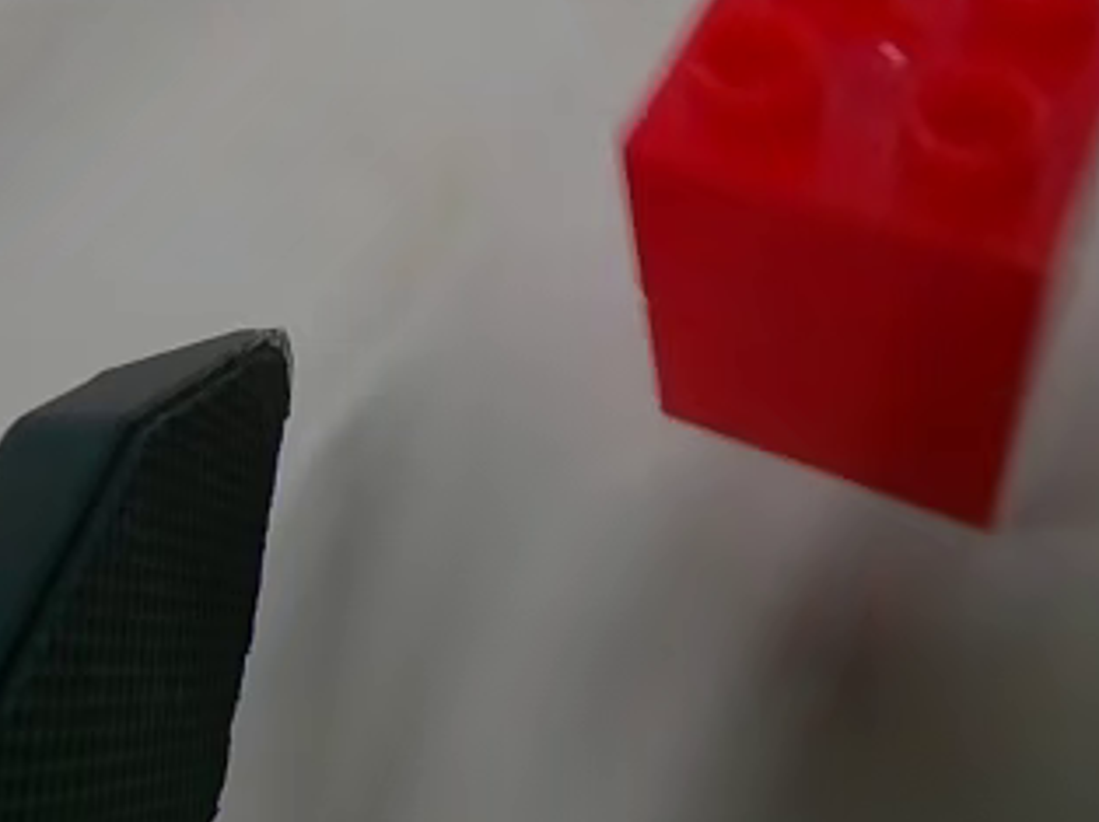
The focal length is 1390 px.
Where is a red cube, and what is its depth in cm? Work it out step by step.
Location: (890, 187)
Edge pixels: (637, 111), (1070, 239)
Span in pixels = √((1070 - 637)² + (239 - 111)²) = 452 px
True span ≈ 3.0 cm
Depth = focal length · true span / span in pixels = 1390 · 3.0 / 452 = 9.2 cm
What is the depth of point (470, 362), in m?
0.121
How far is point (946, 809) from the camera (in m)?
0.096
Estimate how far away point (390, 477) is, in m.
0.114
